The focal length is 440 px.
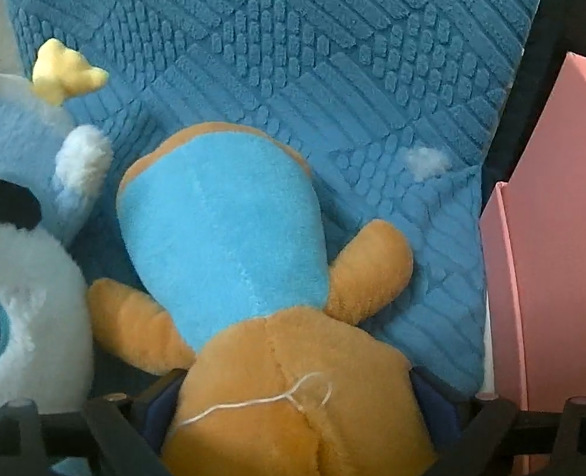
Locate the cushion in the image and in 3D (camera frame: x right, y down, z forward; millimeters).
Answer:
(290,28), at (-2, -117, 224)

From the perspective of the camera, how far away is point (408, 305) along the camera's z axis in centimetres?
21.1

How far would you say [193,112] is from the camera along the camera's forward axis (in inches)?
10.44

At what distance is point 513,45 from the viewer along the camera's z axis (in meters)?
0.180

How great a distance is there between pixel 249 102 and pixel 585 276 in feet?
0.691

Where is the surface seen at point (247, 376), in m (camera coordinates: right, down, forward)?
(-0.012, 0.035, 0.107)

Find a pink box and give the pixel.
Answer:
(584,293)

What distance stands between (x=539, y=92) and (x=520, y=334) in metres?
0.115

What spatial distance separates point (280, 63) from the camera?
0.796 feet

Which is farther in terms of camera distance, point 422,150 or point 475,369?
point 422,150

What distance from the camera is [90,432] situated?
0.076 m

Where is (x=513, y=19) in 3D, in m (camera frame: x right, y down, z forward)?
(0.103, -0.107, 0.171)

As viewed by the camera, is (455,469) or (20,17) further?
(20,17)

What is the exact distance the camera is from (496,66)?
0.191 metres

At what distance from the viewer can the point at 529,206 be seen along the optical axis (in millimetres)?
173

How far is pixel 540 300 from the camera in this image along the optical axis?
0.150 m

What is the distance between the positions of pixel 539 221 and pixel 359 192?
0.109 meters

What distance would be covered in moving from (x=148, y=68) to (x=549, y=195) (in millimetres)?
242

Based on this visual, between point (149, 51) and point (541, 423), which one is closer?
point (541, 423)
